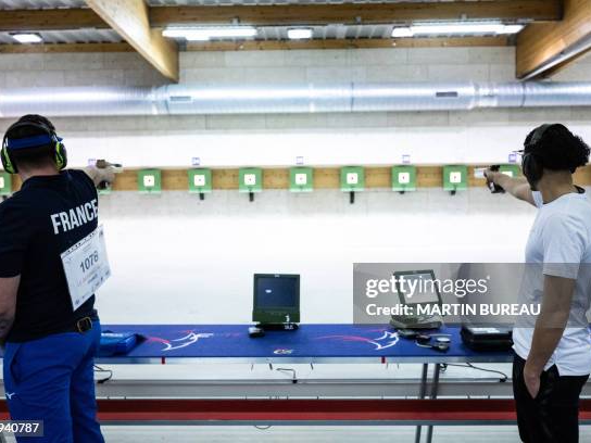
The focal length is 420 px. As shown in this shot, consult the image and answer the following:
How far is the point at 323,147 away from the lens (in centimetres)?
681

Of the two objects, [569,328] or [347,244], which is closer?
[569,328]

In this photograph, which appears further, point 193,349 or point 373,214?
point 373,214

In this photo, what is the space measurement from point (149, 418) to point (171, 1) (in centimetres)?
490

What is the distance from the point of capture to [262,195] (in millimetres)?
7357

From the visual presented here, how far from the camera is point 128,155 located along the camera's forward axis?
22.6 ft

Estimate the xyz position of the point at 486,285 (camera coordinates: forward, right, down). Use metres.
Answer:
(5.66, 2.55, 0.85)

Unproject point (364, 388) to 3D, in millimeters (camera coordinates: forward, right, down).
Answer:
(2596, 425, 1027)

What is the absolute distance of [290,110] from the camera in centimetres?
625

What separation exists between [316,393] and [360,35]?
5.81 meters

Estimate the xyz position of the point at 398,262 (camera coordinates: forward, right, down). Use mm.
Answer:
(6661, 1621, 644)

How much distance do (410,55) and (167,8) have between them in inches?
148

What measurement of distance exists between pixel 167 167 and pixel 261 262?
221cm

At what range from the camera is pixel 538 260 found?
148cm

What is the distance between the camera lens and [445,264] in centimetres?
650

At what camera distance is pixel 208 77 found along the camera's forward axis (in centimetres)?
687

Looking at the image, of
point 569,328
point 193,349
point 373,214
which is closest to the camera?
point 569,328

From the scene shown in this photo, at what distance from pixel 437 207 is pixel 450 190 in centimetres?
37

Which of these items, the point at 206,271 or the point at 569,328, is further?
the point at 206,271

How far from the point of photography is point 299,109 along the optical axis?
622cm

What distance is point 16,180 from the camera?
7342 millimetres

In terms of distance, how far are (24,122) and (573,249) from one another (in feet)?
6.44

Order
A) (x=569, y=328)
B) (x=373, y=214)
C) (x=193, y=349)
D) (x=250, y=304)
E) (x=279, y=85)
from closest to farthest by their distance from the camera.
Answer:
(x=569, y=328) < (x=193, y=349) < (x=250, y=304) < (x=279, y=85) < (x=373, y=214)
